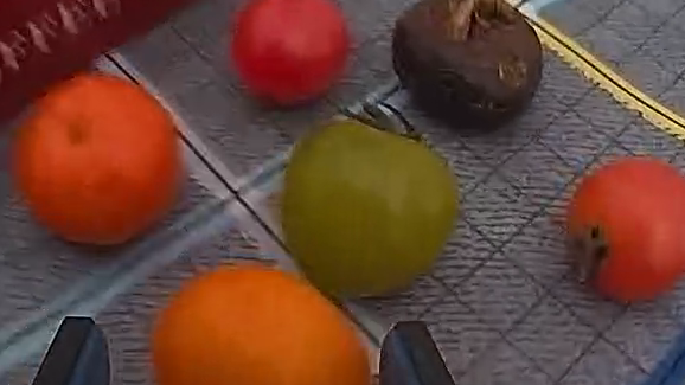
Query: If the green tomato at (x=371, y=201) and the orange at (x=95, y=153) were packed into a tray keeping their left-to-right order from the photo, which end would the orange at (x=95, y=153) go in, right or left?
Result: left
Query: Turn this photo 90° to the right: does the orange at (x=95, y=153) end up above or below the green tomato at (x=371, y=201)?
Result: above
Query: If you covered the left half of this photo with your hand, would most of the dark fruit at (x=463, y=52) still be visible?
Result: yes
Query: If the gripper ignored the item closer to the image's top edge, which of the dark fruit at (x=463, y=52) or the orange at (x=95, y=153) would it pick?
Result: the orange
